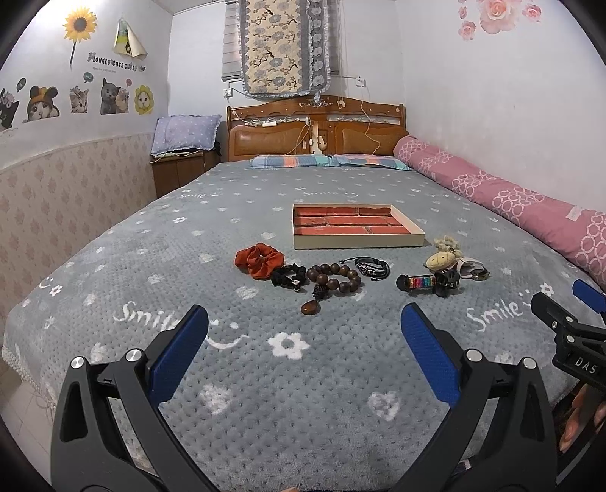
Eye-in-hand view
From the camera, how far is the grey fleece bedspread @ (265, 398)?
21.0 centimeters.
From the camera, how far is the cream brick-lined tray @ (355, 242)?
52.9 centimeters.
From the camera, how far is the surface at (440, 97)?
136.3 centimeters.
